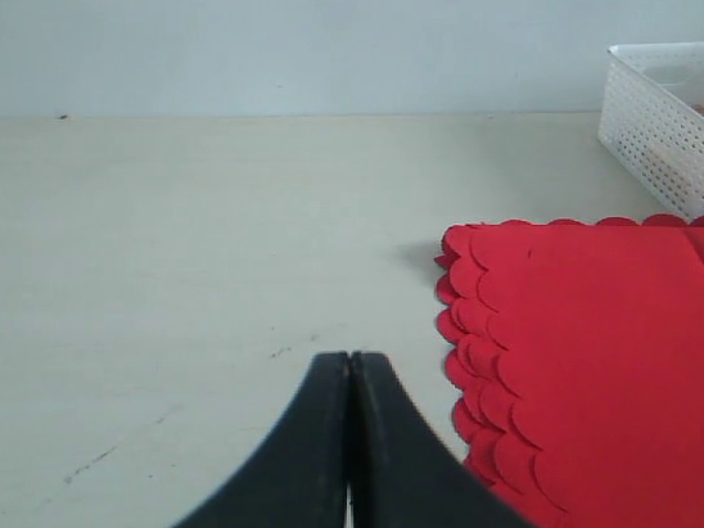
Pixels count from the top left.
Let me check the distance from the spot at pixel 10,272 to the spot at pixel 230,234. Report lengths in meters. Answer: 0.156 m
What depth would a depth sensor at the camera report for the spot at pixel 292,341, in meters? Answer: 0.405 m
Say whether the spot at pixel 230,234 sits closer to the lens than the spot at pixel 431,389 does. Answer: nope
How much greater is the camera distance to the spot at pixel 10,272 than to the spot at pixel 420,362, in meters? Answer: 0.064 m
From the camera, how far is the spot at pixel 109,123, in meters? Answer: 0.652 m
